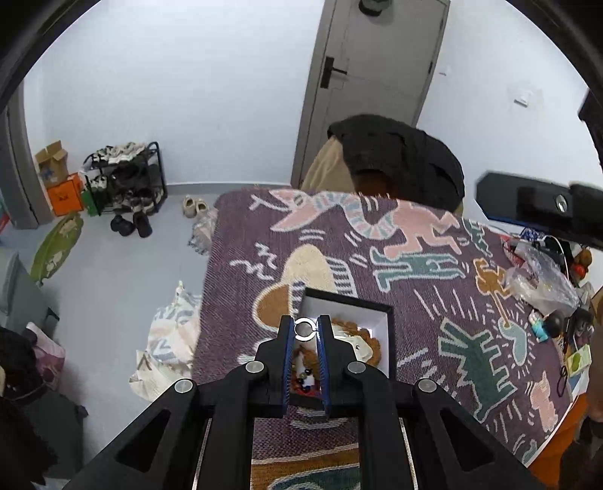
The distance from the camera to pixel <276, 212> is 413 mm.
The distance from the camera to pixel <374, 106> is 1336 mm.
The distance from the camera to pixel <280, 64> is 1057 mm.
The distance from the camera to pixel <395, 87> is 1211 mm.
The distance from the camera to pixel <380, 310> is 251 mm.
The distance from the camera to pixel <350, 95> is 1265 mm.
